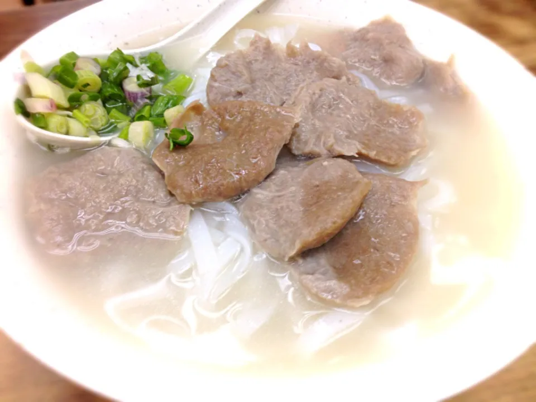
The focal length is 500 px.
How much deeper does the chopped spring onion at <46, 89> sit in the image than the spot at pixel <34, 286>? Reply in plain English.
The chopped spring onion at <46, 89> sits deeper in the scene than the spot at pixel <34, 286>, by 0.031 metres.

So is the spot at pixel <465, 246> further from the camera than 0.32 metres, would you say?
No.

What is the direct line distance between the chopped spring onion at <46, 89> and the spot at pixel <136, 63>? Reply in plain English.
The actual distance between the chopped spring onion at <46, 89> and the spot at pixel <136, 63> is close to 0.043 metres.

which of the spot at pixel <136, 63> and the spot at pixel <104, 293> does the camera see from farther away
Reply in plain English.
As for the spot at pixel <136, 63> and the spot at pixel <104, 293>, the farther away is the spot at pixel <136, 63>.

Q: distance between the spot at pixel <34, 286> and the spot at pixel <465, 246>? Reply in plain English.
From the spot at pixel <34, 286> to the spot at pixel <465, 246> it is 0.148 metres.

